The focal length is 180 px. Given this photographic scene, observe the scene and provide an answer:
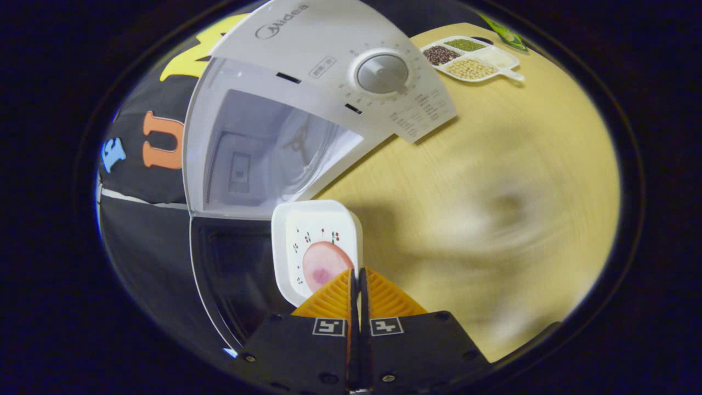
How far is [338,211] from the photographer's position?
0.167 metres

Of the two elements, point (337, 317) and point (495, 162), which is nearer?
point (337, 317)

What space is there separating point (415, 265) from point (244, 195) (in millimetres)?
369

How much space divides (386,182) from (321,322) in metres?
0.217

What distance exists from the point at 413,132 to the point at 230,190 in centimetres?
37.0

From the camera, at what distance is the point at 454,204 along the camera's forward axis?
0.177 meters

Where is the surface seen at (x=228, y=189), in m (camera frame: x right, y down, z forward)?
(-0.272, -0.029, 0.313)

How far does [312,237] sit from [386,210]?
111 millimetres

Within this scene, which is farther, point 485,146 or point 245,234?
point 245,234

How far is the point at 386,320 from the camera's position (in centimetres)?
6.3

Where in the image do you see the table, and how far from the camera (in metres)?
(493, 192), 0.144 metres

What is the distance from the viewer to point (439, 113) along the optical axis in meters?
0.150

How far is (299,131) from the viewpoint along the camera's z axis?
0.340m

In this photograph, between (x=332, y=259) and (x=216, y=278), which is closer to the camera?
(x=332, y=259)

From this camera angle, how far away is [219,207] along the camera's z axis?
0.279 metres

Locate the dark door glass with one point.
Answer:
[230, 274]

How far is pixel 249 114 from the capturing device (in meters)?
0.386

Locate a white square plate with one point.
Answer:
(315, 230)

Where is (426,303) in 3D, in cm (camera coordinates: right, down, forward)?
(10.0, 15.6, 18.4)

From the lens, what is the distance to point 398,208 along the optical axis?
22.9 centimetres
